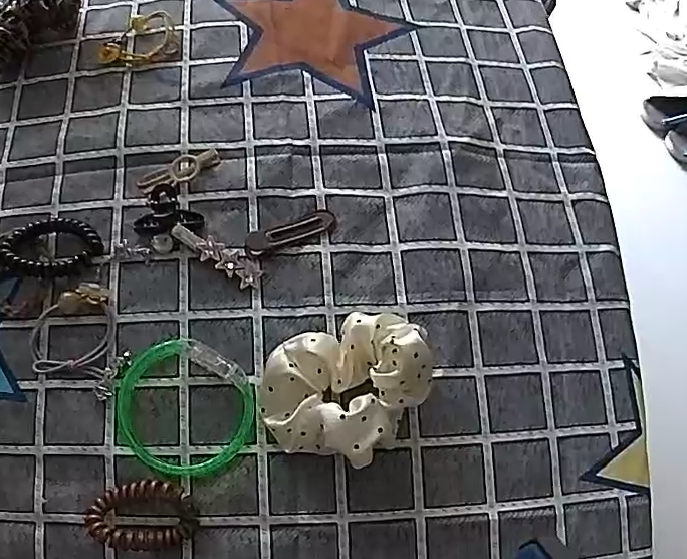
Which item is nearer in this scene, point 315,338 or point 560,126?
point 315,338

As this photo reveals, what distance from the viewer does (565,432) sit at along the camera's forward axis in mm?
348

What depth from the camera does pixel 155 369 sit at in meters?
0.338

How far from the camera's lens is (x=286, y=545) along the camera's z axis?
1.012 ft

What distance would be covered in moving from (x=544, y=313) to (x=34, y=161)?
35.1cm

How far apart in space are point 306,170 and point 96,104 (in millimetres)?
160

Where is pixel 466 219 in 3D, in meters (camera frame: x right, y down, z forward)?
(0.079, -0.039, 0.392)

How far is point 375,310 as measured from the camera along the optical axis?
1.193ft

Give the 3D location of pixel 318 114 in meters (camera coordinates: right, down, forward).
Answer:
(-0.014, -0.113, 0.413)

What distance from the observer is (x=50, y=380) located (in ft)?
1.077

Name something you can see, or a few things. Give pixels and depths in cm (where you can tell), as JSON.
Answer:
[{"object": "brown coiled hair tie", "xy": [142, 513]}, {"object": "green plastic bangle", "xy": [185, 409]}, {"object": "cream dotted fabric scrunchie", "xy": [351, 385], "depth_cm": 33.0}]

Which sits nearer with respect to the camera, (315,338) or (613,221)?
(315,338)

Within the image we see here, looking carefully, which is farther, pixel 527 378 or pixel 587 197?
pixel 587 197

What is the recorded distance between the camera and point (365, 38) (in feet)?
1.465

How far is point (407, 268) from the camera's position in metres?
0.375

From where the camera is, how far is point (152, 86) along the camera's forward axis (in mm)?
414

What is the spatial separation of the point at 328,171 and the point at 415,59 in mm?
124

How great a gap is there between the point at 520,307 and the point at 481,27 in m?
0.239
